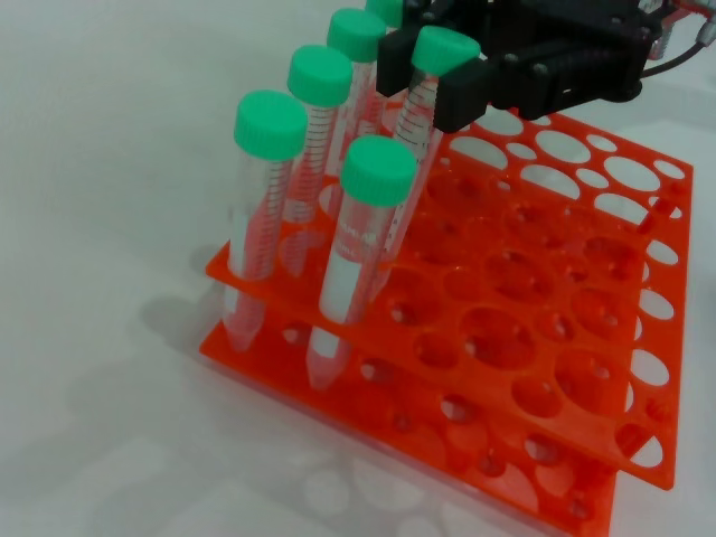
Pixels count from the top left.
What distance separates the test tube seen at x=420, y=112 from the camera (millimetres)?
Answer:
about 232 millimeters
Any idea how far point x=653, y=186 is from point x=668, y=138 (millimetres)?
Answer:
about 74 millimeters
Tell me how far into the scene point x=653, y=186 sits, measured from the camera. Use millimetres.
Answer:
about 419 millimeters
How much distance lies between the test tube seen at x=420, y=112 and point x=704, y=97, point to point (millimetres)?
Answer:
about 397 millimeters
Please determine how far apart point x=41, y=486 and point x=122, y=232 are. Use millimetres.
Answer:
about 118 millimeters
